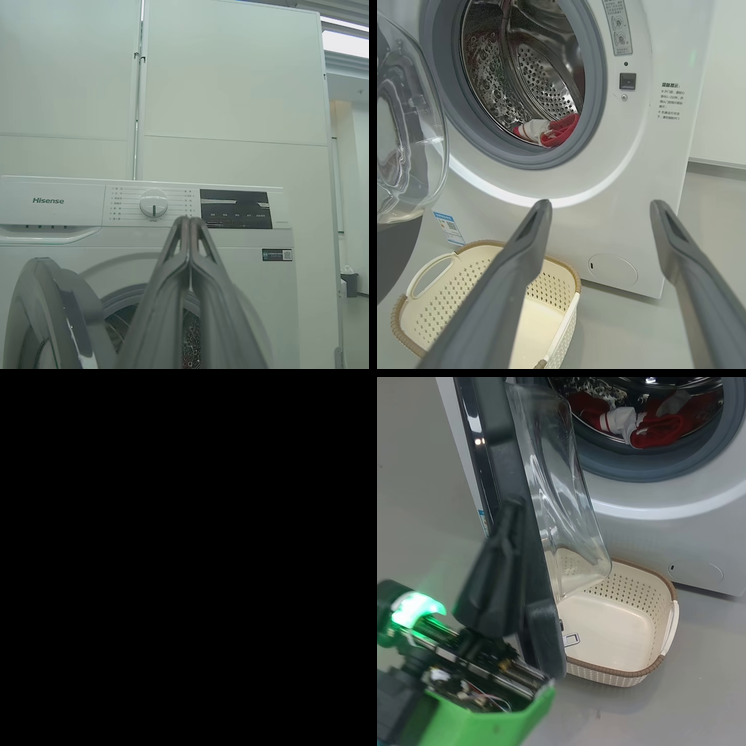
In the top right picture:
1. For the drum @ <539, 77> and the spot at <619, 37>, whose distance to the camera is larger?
The farther one is the drum @ <539, 77>.
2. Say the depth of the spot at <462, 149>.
Depth: 502 millimetres.
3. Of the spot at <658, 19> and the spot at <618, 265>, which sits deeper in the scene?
I think the spot at <618, 265>.
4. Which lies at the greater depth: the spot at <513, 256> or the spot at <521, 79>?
It would be the spot at <521, 79>.
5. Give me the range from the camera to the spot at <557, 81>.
Estimated at 747 millimetres.
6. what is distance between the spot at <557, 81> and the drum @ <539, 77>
Close to 60 millimetres.
